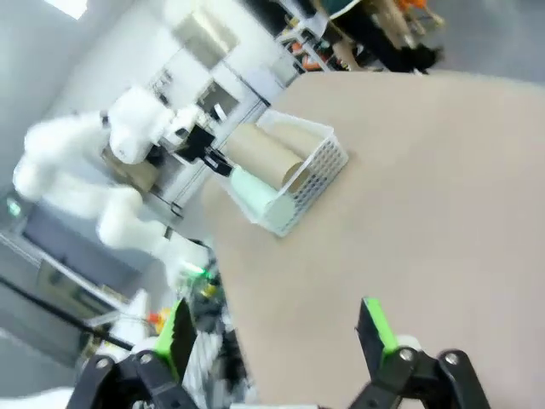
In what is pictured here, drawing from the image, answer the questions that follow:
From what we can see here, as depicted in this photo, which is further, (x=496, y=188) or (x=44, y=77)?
(x=44, y=77)

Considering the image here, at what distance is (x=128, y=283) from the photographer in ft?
14.88

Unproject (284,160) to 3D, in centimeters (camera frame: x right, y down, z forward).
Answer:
(1.8, -9.1, 50.7)

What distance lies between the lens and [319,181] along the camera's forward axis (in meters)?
0.53

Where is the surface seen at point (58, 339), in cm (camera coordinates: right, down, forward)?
(-220.2, 126.1, 243.5)

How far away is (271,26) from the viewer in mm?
3676

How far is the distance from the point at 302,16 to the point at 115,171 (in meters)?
3.00

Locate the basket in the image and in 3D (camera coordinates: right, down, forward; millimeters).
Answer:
(323, 167), at (83, -82, 517)

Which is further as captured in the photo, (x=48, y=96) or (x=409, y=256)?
(x=48, y=96)

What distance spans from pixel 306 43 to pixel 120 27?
7.966 feet

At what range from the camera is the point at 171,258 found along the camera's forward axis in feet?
3.21

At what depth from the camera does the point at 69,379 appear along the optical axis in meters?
2.16

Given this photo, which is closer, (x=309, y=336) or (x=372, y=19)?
(x=309, y=336)

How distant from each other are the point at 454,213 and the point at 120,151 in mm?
651

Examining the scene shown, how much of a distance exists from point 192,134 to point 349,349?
52.4 centimetres

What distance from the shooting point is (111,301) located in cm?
93.4

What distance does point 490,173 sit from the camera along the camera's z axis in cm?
30.7

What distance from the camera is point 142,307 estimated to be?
3.861 feet
